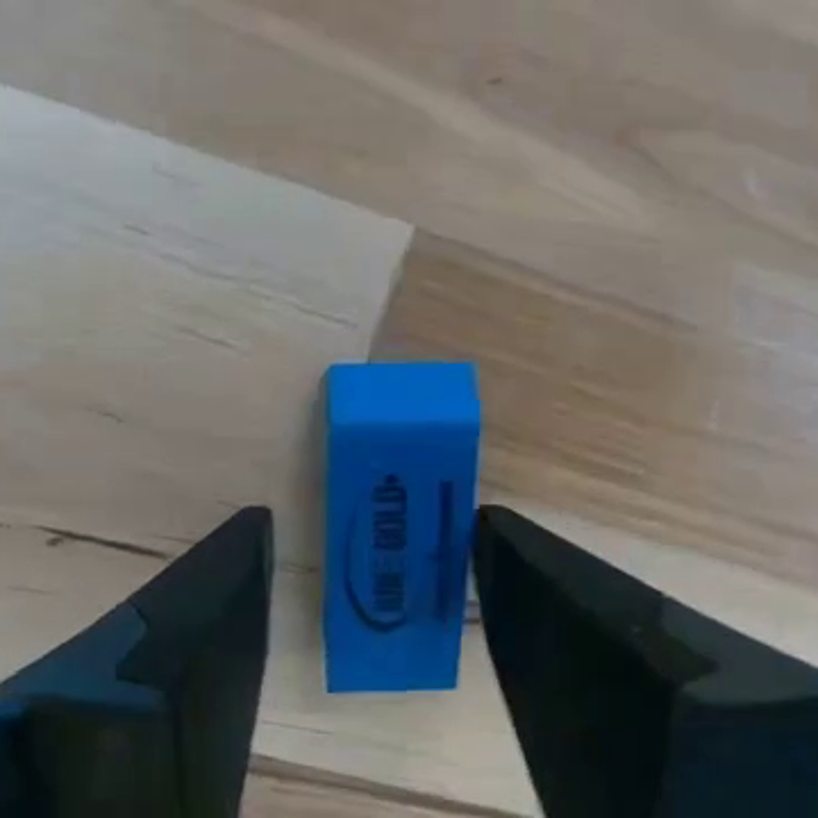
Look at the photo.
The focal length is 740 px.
The blue eraser sits 4in from the camera.
